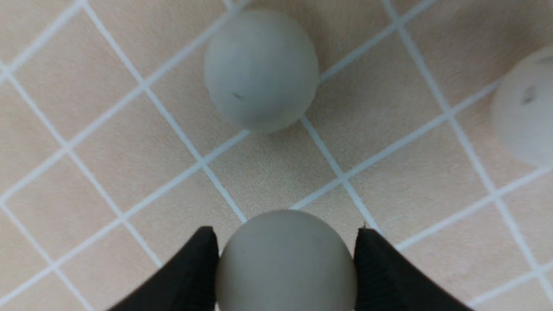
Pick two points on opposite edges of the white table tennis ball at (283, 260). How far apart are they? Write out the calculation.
Physical span: about 3.6 cm
Endpoints: (220, 260), (352, 260)
Apparent span = 352 - 220 = 132 px
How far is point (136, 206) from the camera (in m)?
0.175
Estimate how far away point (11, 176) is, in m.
0.177
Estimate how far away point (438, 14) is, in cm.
14.1
